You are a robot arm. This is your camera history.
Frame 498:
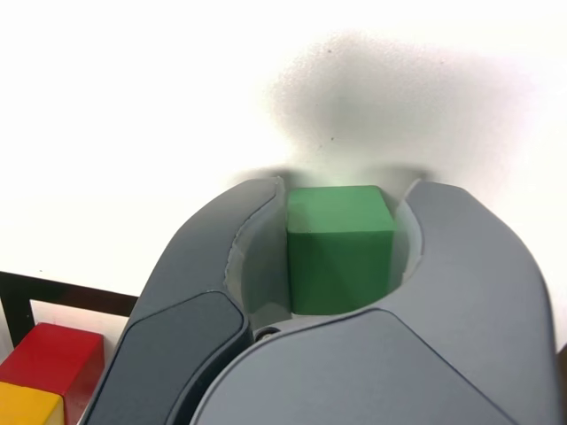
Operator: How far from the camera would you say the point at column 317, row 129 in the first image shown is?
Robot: 0.147 m
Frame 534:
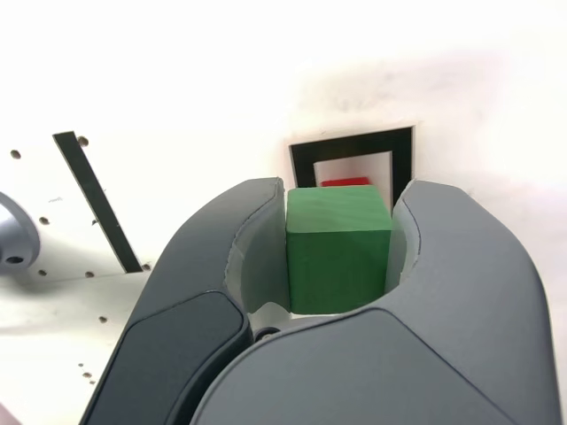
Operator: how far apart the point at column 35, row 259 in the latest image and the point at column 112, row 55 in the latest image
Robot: 0.228 m
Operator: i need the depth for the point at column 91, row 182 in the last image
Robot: 0.304 m
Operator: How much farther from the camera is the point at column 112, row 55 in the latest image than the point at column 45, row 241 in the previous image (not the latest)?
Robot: 0.067 m
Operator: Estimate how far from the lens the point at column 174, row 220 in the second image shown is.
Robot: 0.320 m
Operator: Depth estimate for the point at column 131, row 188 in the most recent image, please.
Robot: 0.305 m
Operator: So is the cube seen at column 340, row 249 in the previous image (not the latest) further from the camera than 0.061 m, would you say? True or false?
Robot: true
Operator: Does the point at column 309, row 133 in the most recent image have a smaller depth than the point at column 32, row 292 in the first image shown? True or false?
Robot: false
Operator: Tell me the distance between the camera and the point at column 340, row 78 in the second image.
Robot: 0.251 m
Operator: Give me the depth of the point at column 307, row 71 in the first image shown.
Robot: 0.136 m
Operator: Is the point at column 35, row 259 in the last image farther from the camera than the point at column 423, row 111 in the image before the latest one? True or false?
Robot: true
